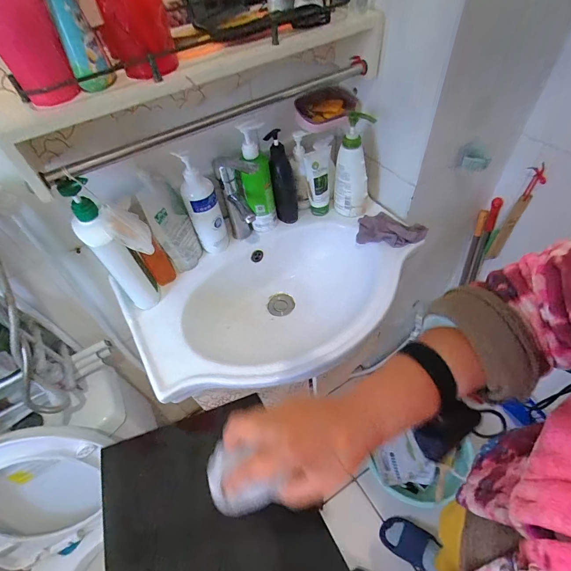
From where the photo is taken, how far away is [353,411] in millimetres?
311

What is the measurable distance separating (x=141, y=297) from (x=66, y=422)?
379 millimetres

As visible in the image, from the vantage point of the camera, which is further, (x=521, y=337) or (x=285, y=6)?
(x=285, y=6)

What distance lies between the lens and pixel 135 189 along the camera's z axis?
0.619m

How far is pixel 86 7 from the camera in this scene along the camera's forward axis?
1.474 ft

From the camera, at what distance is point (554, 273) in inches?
11.72

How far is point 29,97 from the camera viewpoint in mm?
441

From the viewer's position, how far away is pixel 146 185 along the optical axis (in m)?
0.631

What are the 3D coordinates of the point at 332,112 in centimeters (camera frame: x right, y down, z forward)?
(9.9, -36.3, 71.4)

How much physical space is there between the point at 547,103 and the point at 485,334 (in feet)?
2.341

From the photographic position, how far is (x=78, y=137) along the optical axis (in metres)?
0.552

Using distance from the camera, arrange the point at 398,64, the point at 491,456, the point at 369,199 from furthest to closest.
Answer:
the point at 369,199 → the point at 398,64 → the point at 491,456

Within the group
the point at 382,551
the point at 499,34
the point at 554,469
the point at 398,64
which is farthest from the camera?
the point at 382,551

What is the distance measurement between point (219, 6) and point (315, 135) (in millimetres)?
287

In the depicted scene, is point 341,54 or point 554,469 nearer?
point 554,469

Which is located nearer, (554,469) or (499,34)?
(554,469)

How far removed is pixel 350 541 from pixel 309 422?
1164 mm

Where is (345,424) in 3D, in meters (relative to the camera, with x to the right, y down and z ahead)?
(0.054, 0.124, 0.305)

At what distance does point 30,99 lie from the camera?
445 millimetres

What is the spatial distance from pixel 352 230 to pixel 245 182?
287 mm

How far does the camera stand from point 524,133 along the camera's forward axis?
788 mm

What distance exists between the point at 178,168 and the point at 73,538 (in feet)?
3.110

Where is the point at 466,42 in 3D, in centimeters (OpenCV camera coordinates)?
(29.3, -39.3, 55.2)
